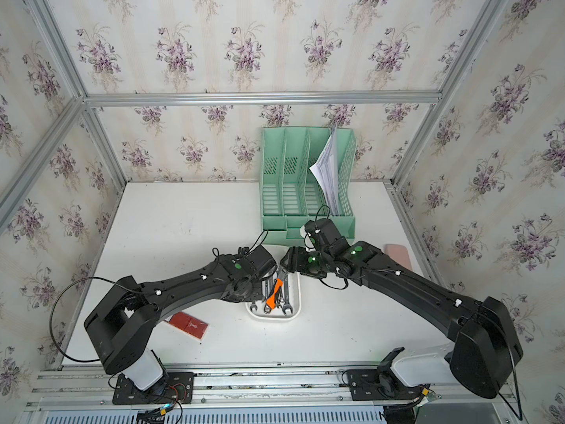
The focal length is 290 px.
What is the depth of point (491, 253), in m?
0.820
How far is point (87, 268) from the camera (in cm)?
100.6
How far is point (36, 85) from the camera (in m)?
0.775
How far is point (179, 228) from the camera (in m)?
1.085
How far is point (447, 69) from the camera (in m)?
0.921
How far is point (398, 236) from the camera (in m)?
1.076
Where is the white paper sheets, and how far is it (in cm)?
(324, 167), 90.9 cm
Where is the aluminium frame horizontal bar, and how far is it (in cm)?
(136, 96), 97.4 cm
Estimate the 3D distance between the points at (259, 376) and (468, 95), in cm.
103.6
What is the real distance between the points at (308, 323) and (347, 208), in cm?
43.7
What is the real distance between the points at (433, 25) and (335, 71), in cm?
28.6
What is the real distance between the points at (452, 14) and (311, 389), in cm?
109.7
